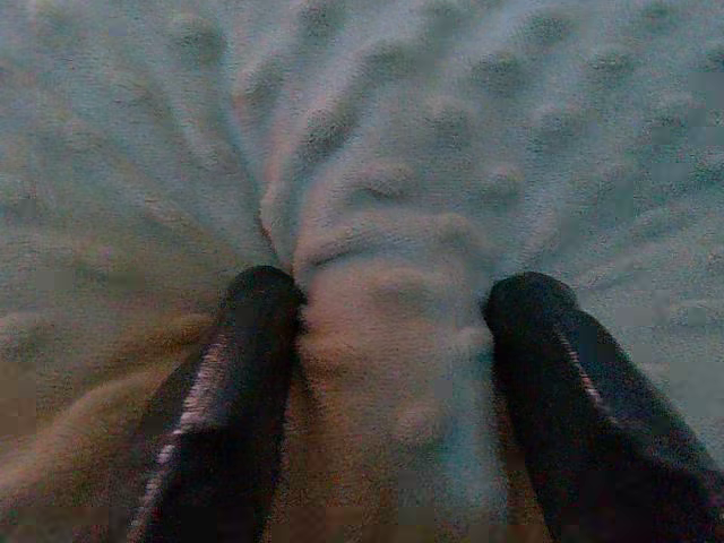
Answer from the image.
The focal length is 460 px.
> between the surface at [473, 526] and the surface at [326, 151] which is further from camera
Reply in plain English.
Out of the surface at [473, 526] and the surface at [326, 151], the one further from the camera is the surface at [326, 151].
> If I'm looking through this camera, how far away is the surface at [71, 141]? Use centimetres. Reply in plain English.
The range from the camera to the surface at [71, 141] is 8.6 centimetres.
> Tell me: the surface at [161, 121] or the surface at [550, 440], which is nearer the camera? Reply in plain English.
From the camera's viewpoint, the closer of the surface at [161, 121] and the surface at [550, 440] is the surface at [550, 440].
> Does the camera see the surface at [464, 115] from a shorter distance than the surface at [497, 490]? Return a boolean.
False
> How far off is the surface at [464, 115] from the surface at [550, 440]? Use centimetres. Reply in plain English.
Measured in 3D, the distance from the surface at [550, 440] to the surface at [464, 115] is 6.3 centimetres.
